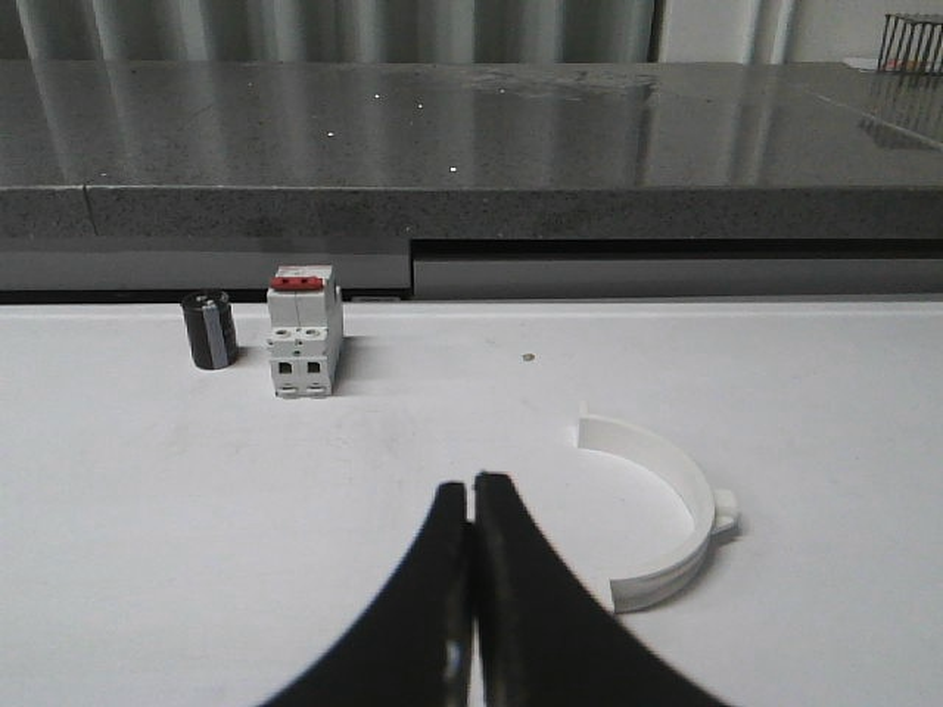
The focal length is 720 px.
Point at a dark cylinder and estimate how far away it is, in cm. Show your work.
Location: (208, 312)
Edges: (202, 290), (219, 368)
Apparent size = √((219 - 202)² + (368 - 290)²) = 80 px
Physical size ≈ 5.3 cm
Depth = focal length · physical size / apparent size = 720 · 5.3 / 80 = 47.7 cm
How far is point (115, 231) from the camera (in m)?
0.542
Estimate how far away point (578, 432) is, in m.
0.418
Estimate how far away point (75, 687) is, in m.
0.286
